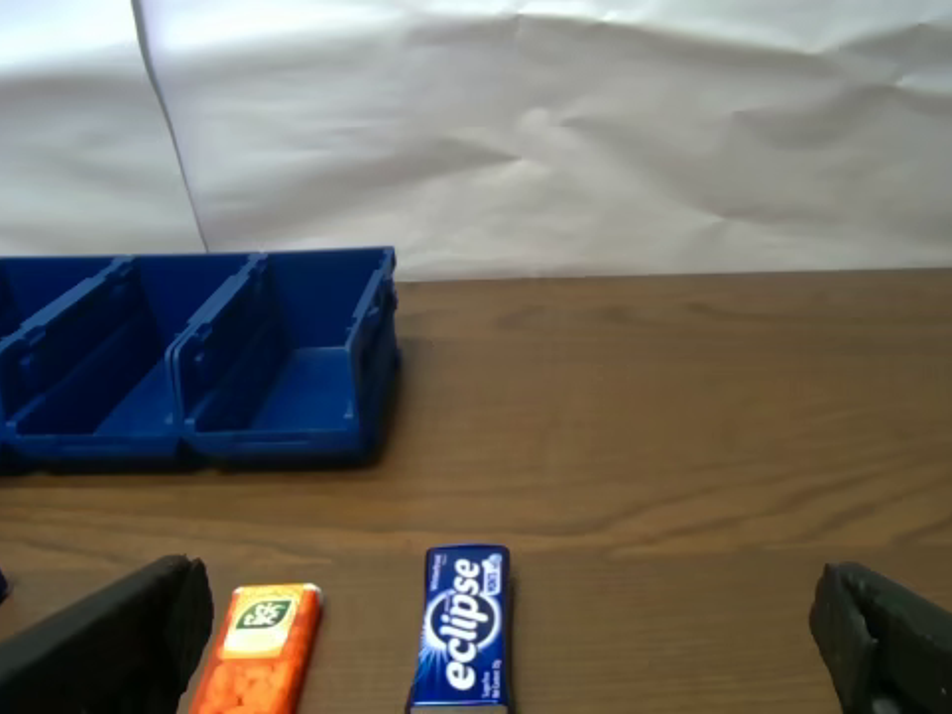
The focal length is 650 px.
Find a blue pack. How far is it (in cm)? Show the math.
Position in the image: (463, 667)
Opposite edges: (422, 628), (509, 627)
Apparent span = √((509 - 422)² + (628 - 627)²) = 87 px
Physical span ≈ 3.5 cm
Depth = focal length · physical span / apparent span = 650 · 3.5 / 87 = 26.1 cm
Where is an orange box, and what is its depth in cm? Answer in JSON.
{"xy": [258, 657], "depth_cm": 25.8}
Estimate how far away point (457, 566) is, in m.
0.287
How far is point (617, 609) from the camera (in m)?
0.291
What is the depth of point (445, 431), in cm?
41.1
